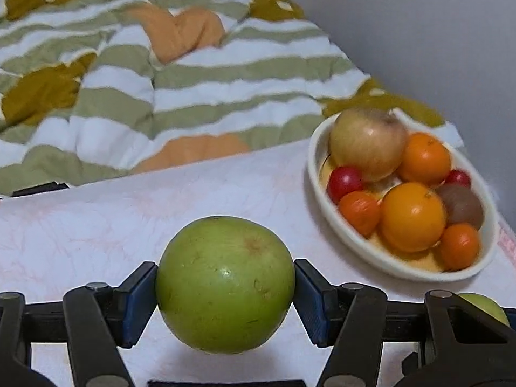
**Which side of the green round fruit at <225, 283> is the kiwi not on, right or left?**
Left

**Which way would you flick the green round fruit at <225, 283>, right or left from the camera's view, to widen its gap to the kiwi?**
Left

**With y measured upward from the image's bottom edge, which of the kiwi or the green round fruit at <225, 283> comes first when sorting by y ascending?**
The green round fruit

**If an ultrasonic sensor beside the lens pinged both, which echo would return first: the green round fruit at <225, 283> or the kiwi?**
The green round fruit

